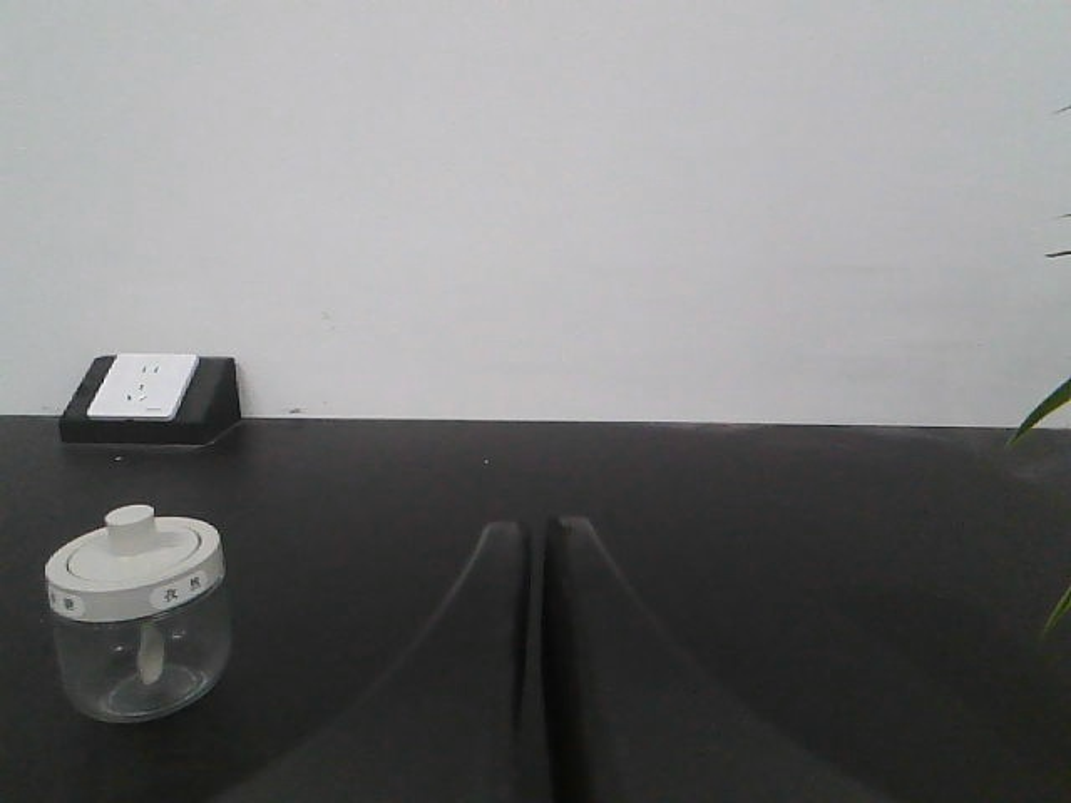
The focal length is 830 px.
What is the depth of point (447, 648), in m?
0.08
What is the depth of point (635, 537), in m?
0.61
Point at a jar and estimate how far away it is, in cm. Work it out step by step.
Position in the image: (138, 613)
Opposite edges: (127, 505), (152, 718)
Size in pixels = √((152 − 127)² + (718 − 505)²) = 214 px
True size ≈ 10.4 cm
Distance = focal length × true size / size in pixels = 830 × 10.4 / 214 = 40.3 cm
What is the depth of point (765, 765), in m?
0.07
